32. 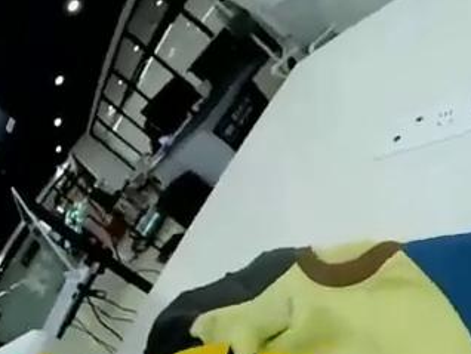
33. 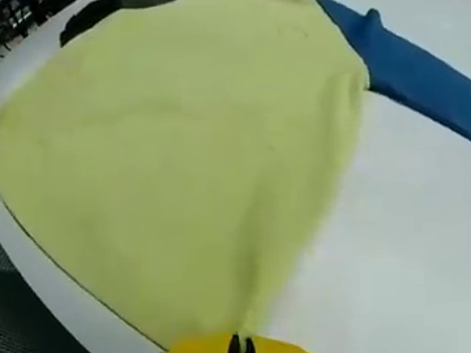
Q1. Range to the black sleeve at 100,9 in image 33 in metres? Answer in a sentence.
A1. Its depth is about 0.34 meters.

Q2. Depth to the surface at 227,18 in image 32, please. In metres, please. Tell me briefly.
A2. 2.31 meters from the camera.

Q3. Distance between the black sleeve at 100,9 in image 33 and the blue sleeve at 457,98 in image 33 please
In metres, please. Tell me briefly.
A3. About 0.49 meters apart.

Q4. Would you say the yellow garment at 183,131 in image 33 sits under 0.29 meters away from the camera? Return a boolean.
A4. True

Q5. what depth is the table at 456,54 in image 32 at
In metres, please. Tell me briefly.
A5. Around 0.30 meters.

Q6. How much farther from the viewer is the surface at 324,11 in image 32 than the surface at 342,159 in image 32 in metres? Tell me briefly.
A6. Looks like 1.46 meters.

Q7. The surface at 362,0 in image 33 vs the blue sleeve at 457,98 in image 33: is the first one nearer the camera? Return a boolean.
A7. False

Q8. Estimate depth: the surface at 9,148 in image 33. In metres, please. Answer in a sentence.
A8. The surface at 9,148 in image 33 sits about 0.21 meters away.

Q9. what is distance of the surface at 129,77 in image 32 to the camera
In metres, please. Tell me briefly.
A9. Roughly 4.70 meters from the viewpoint.

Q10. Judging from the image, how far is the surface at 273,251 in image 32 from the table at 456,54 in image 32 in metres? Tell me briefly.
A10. Best guess: 0.34 meters.

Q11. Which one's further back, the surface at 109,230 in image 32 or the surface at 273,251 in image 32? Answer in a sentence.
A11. I'd go with the surface at 109,230 in image 32.

